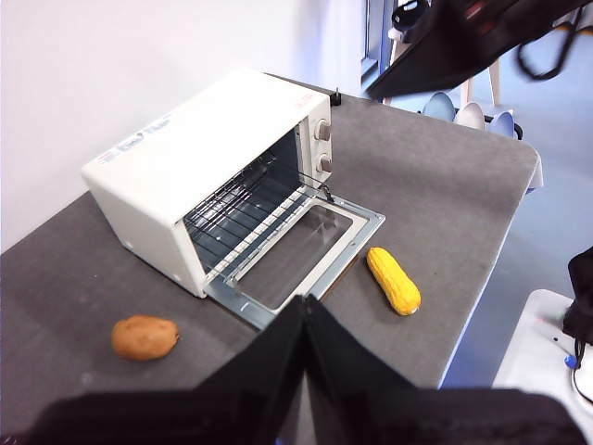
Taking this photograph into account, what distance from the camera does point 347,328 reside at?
63.2cm

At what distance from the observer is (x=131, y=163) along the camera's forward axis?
616mm

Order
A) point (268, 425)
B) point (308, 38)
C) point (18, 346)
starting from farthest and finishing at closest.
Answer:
point (308, 38) > point (18, 346) > point (268, 425)

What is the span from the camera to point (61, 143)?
796mm

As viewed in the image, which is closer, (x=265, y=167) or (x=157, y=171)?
(x=157, y=171)

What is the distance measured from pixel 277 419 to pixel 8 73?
0.819 m

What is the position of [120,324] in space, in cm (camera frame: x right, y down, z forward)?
(-26.3, 14.7, 60.9)

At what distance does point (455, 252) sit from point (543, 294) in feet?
0.676

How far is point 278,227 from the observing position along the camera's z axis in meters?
0.738

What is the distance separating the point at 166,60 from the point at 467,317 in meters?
0.794

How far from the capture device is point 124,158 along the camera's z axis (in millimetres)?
628

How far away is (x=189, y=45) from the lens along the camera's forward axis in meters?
0.962

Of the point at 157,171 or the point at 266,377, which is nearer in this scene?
the point at 266,377

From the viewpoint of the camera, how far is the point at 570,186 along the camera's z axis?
1852 millimetres

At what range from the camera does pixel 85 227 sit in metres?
0.820

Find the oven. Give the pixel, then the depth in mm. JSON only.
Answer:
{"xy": [205, 167], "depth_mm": 596}

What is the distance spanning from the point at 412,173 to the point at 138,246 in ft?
1.768

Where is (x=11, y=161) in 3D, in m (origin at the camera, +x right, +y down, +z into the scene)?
(-0.507, -0.107, 0.734)
